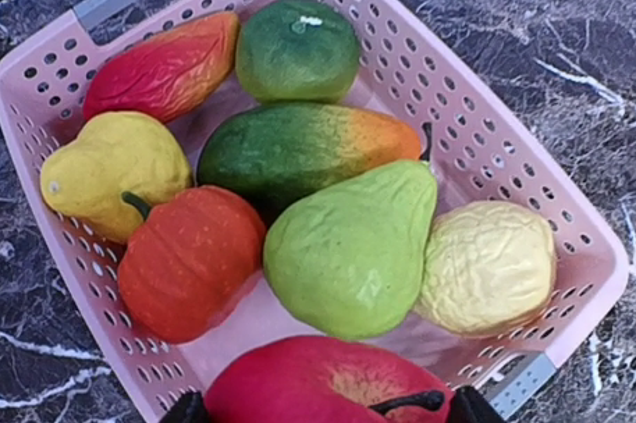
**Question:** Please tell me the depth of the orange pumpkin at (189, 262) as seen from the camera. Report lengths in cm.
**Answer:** Close to 19.2 cm.

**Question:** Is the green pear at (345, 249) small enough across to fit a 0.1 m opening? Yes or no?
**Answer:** yes

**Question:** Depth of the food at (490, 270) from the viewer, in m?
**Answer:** 0.199 m or so.

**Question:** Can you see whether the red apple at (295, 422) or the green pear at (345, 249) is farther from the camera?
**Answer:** The green pear is further away.

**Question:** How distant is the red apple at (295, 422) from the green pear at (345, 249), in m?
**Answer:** That's roughly 0.115 m.

